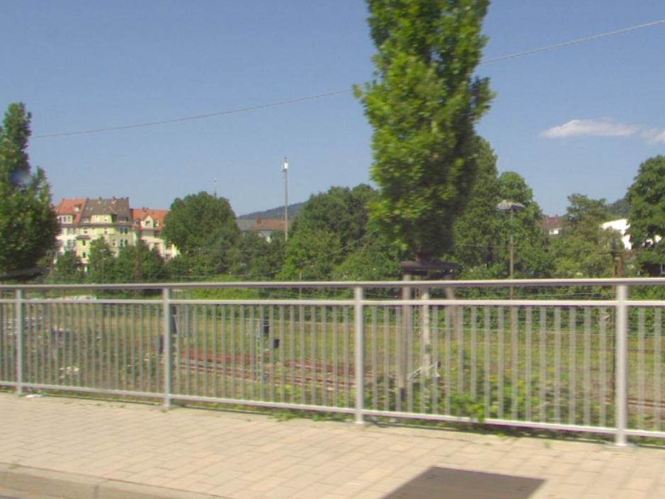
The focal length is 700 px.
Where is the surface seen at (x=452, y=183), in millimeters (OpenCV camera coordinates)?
(1290, -675, 7339)

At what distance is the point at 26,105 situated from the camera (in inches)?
468

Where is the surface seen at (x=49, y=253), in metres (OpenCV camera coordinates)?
(-4.35, 0.07, 12.00)

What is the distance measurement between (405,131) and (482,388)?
265cm

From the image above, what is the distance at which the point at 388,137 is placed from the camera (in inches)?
286

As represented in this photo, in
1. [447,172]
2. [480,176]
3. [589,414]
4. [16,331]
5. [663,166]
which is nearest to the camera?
[447,172]

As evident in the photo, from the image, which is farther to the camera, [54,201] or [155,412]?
[54,201]

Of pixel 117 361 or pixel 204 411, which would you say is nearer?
pixel 204 411

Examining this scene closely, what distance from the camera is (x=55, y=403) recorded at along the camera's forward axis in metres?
8.55

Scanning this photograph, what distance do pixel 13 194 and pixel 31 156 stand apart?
0.71 meters

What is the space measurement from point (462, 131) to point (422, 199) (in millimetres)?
948

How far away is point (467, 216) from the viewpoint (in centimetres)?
771

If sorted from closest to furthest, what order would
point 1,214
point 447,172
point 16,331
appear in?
1. point 447,172
2. point 16,331
3. point 1,214

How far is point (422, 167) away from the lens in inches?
282

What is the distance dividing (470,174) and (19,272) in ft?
24.2

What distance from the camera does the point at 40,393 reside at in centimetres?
924

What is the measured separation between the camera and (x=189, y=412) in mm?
7642

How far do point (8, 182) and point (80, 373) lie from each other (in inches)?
136

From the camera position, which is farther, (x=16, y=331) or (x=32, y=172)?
(x=32, y=172)

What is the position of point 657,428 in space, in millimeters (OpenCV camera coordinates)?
(17364, 9193, 34830)

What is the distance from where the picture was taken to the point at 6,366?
1040 centimetres

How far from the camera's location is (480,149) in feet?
26.0

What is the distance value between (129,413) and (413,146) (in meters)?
3.93
